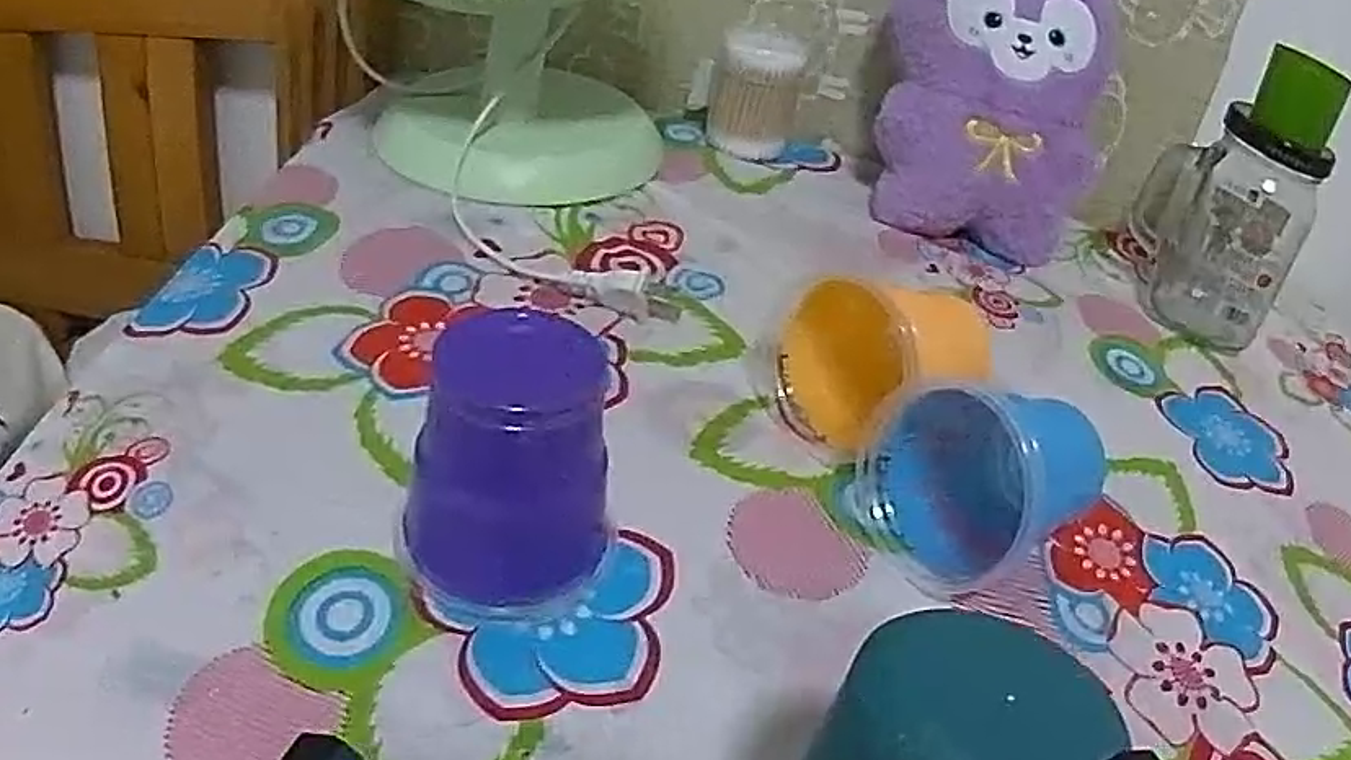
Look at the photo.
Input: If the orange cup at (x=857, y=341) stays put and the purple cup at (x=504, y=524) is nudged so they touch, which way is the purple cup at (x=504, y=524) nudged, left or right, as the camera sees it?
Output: right
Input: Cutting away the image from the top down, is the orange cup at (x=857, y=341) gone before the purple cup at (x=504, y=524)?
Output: yes
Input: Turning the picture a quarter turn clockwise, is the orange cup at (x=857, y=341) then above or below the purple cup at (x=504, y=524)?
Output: below
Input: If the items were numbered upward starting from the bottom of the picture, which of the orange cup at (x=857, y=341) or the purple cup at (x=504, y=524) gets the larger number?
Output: the orange cup
